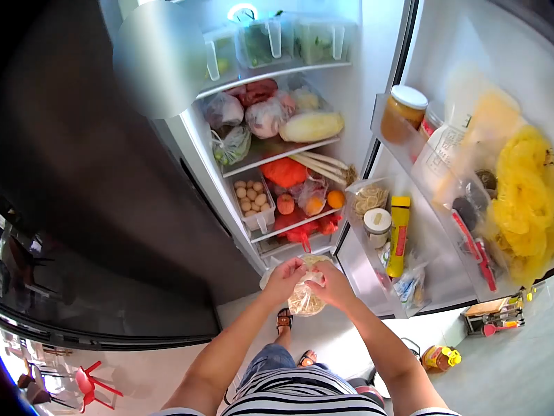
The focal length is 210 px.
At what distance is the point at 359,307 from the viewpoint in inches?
15.57

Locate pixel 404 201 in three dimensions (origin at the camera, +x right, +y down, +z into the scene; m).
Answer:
(0.341, -0.021, 0.502)

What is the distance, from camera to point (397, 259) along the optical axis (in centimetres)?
49.6

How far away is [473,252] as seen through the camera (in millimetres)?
212

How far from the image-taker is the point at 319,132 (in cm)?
67.5

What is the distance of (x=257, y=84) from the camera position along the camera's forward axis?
61.3cm

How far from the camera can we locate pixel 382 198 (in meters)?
0.587

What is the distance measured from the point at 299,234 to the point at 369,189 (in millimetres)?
481

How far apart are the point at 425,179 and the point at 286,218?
2.454ft

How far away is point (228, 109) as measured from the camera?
0.632 m

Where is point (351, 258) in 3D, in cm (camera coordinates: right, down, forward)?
(45.3, 30.9, 121.9)

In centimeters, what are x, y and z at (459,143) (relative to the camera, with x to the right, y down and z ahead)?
(24.9, -9.4, 20.4)

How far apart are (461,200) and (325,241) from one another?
3.796ft

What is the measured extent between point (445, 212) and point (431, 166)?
3.09 inches

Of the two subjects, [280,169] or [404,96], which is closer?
[404,96]

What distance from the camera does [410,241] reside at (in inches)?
21.08

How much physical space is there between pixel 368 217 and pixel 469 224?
370mm

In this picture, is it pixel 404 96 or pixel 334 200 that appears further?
pixel 334 200

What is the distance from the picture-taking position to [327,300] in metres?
0.446

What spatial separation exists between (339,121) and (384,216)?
335mm
